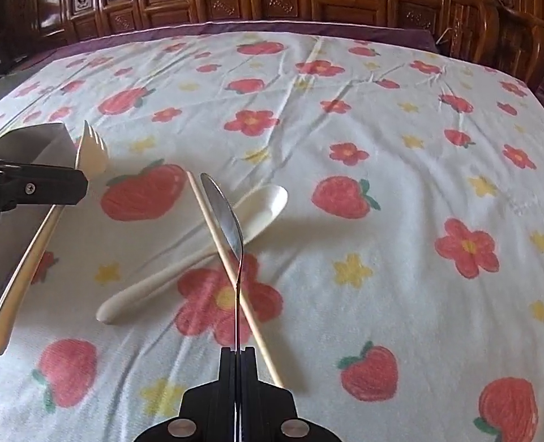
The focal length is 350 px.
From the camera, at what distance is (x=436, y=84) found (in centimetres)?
44.2

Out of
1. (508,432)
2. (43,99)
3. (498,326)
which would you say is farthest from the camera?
(43,99)

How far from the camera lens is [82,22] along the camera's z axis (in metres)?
1.299

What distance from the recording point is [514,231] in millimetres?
246

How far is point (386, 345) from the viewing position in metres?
0.187

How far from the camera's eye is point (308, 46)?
54.5cm

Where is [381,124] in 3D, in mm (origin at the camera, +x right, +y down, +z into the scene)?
(118, -106, 354)

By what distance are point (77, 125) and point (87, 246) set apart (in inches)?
9.70

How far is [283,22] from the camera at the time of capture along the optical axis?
41.86 inches

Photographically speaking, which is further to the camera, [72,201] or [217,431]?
[72,201]

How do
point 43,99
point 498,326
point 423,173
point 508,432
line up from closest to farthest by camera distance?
point 508,432
point 498,326
point 423,173
point 43,99

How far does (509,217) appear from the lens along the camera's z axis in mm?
258

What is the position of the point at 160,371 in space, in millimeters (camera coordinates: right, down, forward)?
(-64, 86, 180)

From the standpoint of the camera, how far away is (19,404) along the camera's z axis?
15.9cm

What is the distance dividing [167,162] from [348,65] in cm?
32.0

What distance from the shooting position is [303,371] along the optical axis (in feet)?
0.588

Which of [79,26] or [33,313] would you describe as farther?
[79,26]

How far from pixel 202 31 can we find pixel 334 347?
3.846ft

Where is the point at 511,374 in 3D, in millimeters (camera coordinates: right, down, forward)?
(154, 87, 165)

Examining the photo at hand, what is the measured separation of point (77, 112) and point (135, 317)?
0.382 metres

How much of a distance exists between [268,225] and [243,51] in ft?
1.376

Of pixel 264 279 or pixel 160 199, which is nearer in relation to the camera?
pixel 264 279

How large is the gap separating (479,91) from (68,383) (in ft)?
1.977
